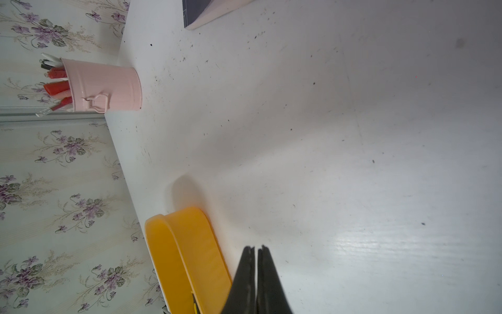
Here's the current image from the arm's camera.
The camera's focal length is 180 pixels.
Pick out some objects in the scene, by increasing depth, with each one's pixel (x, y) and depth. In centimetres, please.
1. yellow plastic container: [187, 259]; 25.8 cm
2. red marker: [52, 89]; 30.3 cm
3. pink metal bucket: [99, 88]; 34.1 cm

